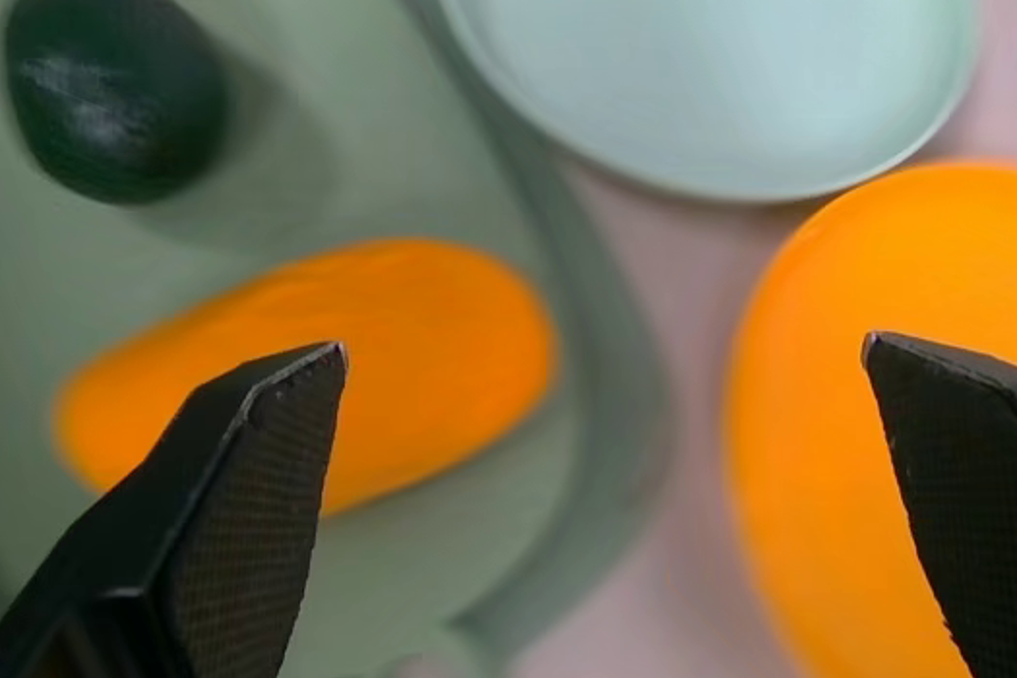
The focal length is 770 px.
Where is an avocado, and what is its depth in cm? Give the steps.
Pixel: (117, 92)
Opposite edges: (35, 158), (183, 10)
Apparent span = √((183 - 35)² + (158 - 10)²) = 209 px
Real span ≈ 5.6 cm
Depth = focal length × real span / apparent span = 770 × 5.6 / 209 = 20.6 cm
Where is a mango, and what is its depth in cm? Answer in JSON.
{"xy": [450, 336], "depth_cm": 17.3}
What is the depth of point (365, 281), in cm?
17.4
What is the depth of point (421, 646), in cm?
19.1
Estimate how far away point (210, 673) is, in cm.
6.2
